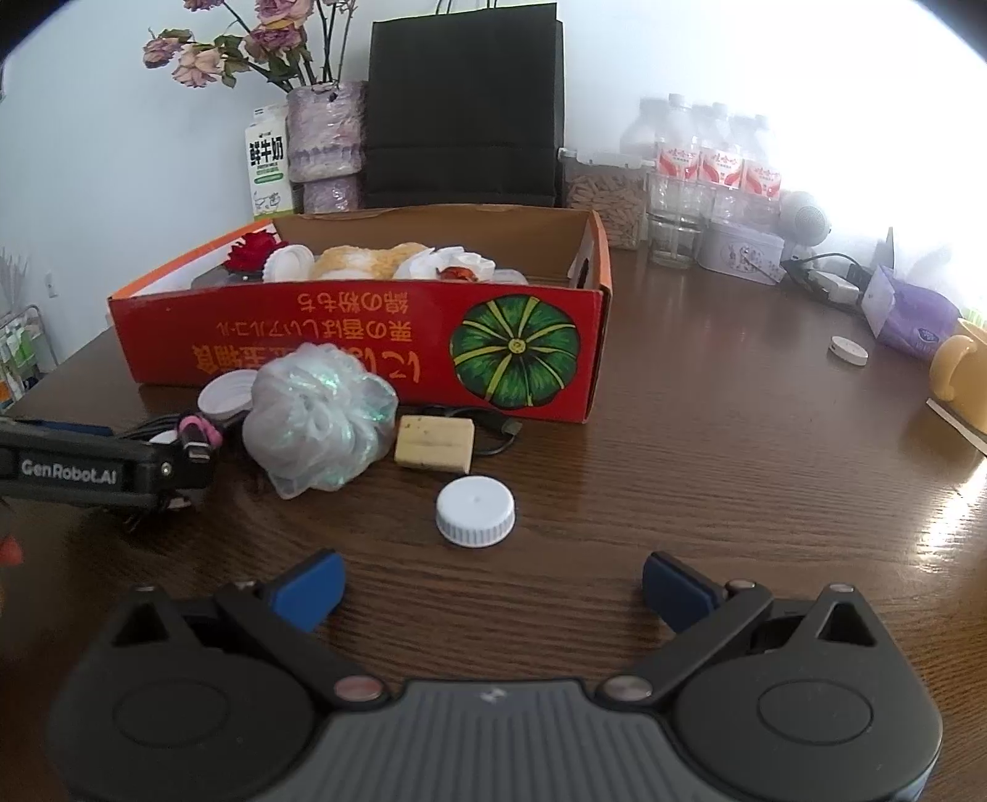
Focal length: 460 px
(1) Turning the photo upside down by spinning it 180 degrees, on which side would the white bottle cap seen at x=224, y=396 appear, left or right?
Solution: Right.
(2) Suppose the small white cap seen at x=474, y=508 and the yellow plush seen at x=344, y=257 traded spots. Would the small white cap seen at x=474, y=508 then be farther from the camera than the yellow plush?
Solution: Yes.
(3) The yellow plush should sit in the middle of the final image. Adding canvas is not allowed, only trimming: which side, left or right?
Solution: Right.
(4) Would a left-to-right scan of this photo reach the white bottle cap seen at x=224, y=396 before the small white cap seen at x=474, y=508?
Solution: Yes.
(5) Assuming identical actual sizes, which would cover more pixels: the yellow plush or the small white cap seen at x=474, y=508?
Solution: The small white cap.
